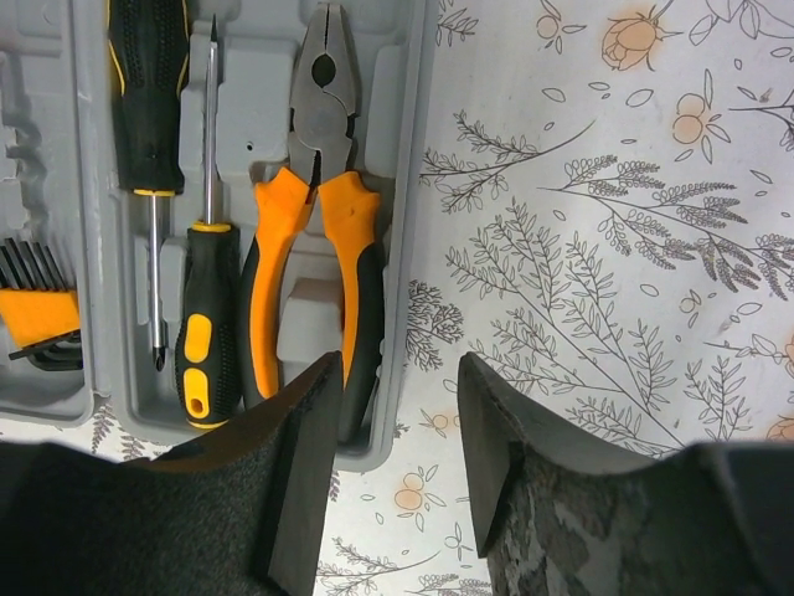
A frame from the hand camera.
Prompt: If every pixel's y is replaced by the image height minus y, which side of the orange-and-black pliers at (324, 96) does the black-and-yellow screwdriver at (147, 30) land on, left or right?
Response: left

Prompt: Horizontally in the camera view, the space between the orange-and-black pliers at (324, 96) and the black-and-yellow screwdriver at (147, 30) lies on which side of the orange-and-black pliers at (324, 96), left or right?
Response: left

